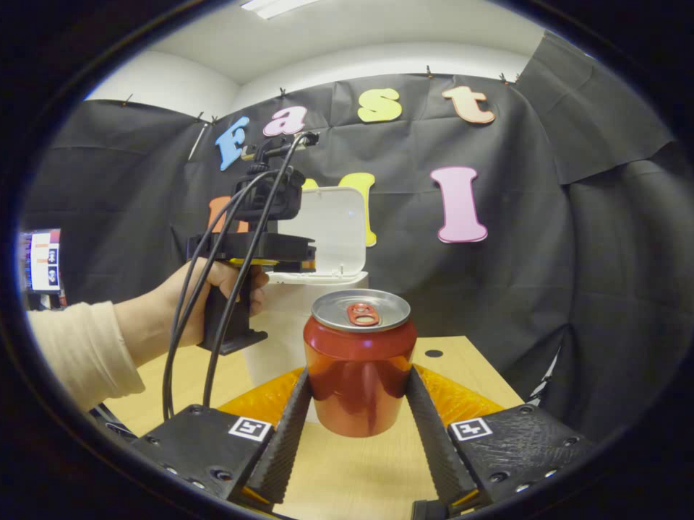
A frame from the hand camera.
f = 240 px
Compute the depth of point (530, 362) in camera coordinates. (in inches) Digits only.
22.3

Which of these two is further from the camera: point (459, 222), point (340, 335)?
point (459, 222)

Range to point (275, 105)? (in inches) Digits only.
36.9

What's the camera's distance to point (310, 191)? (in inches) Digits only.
18.2

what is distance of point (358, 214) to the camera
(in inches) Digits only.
17.6

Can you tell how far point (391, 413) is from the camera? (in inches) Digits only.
4.4

